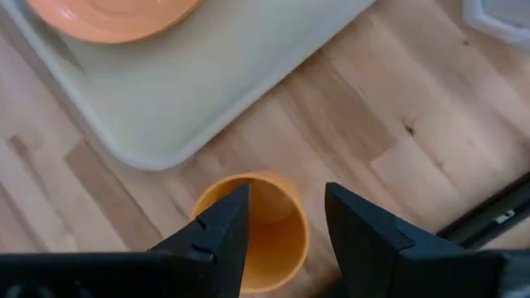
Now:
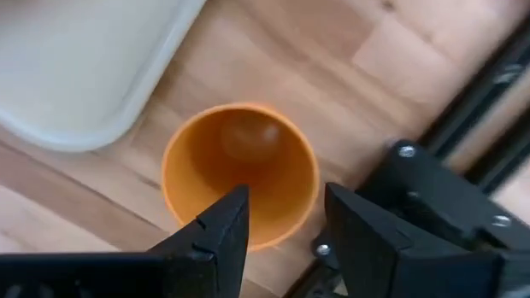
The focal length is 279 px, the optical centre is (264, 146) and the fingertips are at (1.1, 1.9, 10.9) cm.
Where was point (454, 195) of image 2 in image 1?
out of view
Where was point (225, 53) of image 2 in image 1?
[271, 128]
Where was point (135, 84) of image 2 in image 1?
[198, 131]
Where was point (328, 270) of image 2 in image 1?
out of view
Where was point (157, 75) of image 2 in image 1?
[218, 128]
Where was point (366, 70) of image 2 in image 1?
[381, 175]
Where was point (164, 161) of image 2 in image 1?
[199, 201]
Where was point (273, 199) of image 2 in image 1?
[275, 252]
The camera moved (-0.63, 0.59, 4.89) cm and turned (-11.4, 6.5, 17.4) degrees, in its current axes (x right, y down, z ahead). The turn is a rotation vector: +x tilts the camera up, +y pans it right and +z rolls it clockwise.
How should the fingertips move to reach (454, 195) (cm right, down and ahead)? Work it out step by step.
In image 1: out of view, so can't triangulate
Estimated depth: about 22.4 cm
Right of the camera: about 15.5 cm
Down from the camera: about 3.9 cm
Offset = (right, down, depth) - fingertips = (15.5, 3.9, 22.4) - (1.1, 1.9, 10.9) = (14.4, 2.0, 11.5) cm
Between the fingers? no
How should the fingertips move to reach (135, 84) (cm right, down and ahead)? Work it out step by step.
In image 1: (198, 131)
Lens distortion: small
With the camera's turn undone = (198, 131) rotated by (11.4, -6.5, -17.4) degrees = (152, 100)
Disparity in x = 152 - 135 = 17 px
Pixels from centre = 152 - 264 = -112 px
Depth = (focal length * move right - pixels from centre * move ahead) / disparity = (279 * (-0.63) - (-112) * 4.89) / 17 = (-175.77 - (-547.68)) / 17 = 371.91 / 17 = 21.9 cm
Right of the camera = (x - centre x) * depth / focal length = (135 - 264) * 21.9 / 279 = -10.1 cm
Down from the camera = (y - centre y) * depth / focal length = (84 - 146) * 21.9 / 279 = -4.9 cm
Offset = (right, down, depth) - fingertips = (-10.1, -4.9, 21.9) - (1.1, 1.9, 10.9) = (-11.2, -6.8, 11.0) cm
Between the fingers? no
